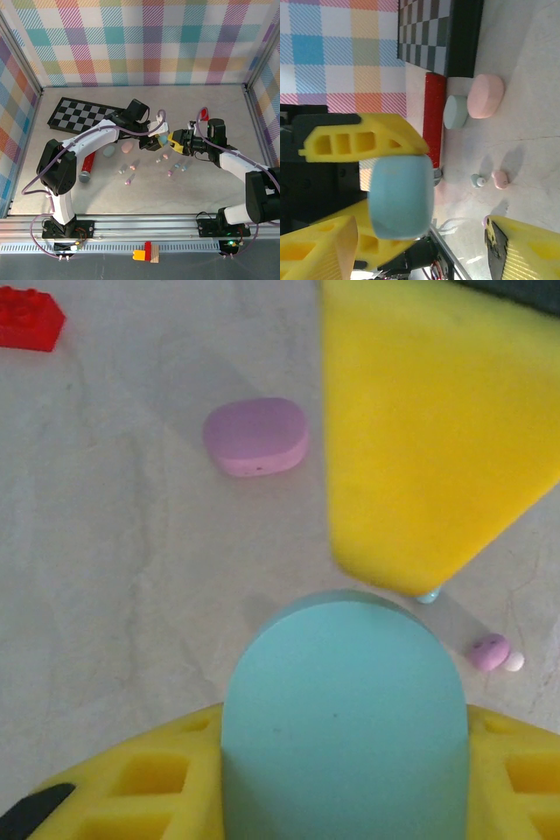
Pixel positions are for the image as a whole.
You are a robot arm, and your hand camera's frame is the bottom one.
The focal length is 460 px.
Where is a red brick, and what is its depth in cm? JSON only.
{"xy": [17, 317], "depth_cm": 28.9}
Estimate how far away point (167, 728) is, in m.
0.078
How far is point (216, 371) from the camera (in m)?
0.301
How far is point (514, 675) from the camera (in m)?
0.237
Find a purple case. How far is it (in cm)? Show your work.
Position in the image: (257, 436)
Endpoints: (205, 445), (306, 429)
Size in pixels = √((306 - 205)² + (445 - 429)²) = 102 px
Real size ≈ 5.7 cm
Depth = focal length · real size / size in pixels = 460 · 5.7 / 102 = 25.7 cm
